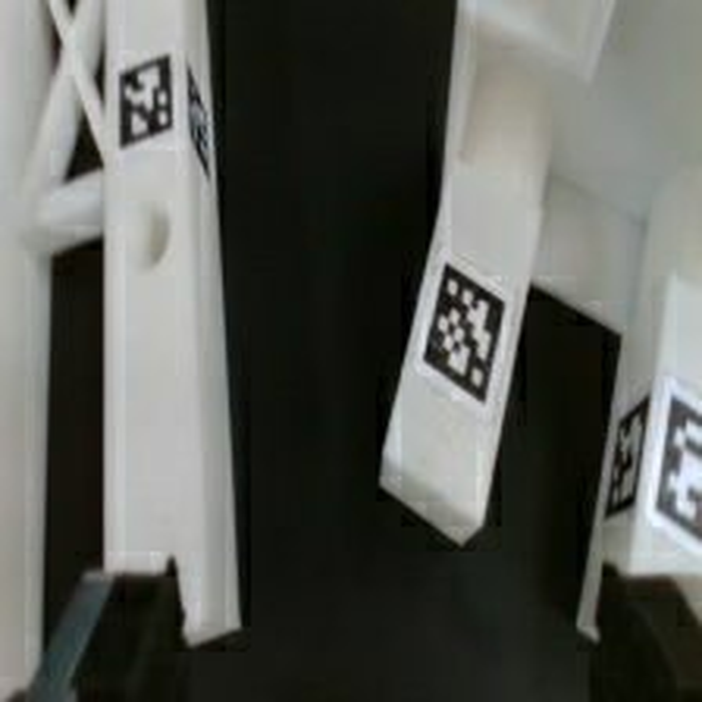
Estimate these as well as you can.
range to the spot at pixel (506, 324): 15.1 cm.
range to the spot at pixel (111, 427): 15.5 cm.
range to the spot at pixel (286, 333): 19.0 cm.
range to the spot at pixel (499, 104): 16.7 cm.
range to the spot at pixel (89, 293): 20.1 cm.
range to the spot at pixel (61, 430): 19.0 cm.
